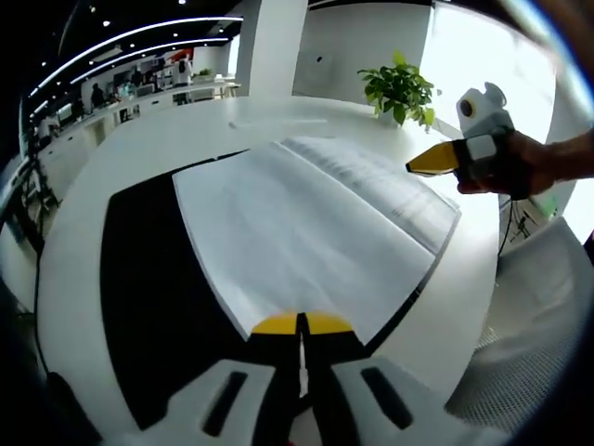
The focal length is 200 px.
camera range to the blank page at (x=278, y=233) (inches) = 7.0
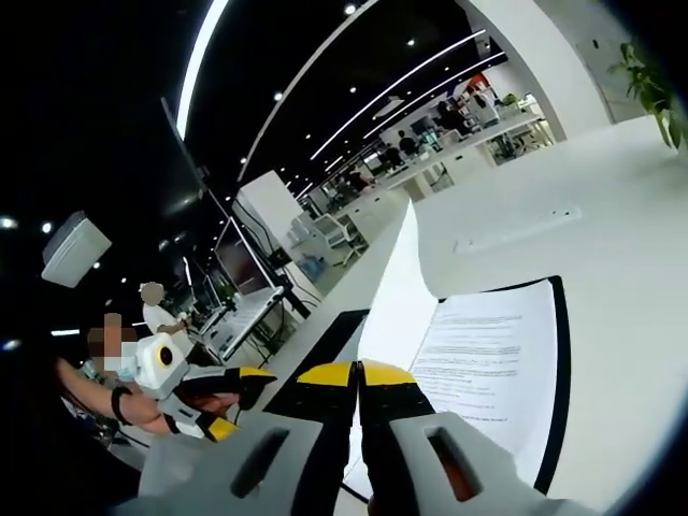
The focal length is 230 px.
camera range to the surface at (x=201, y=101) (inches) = 70.2
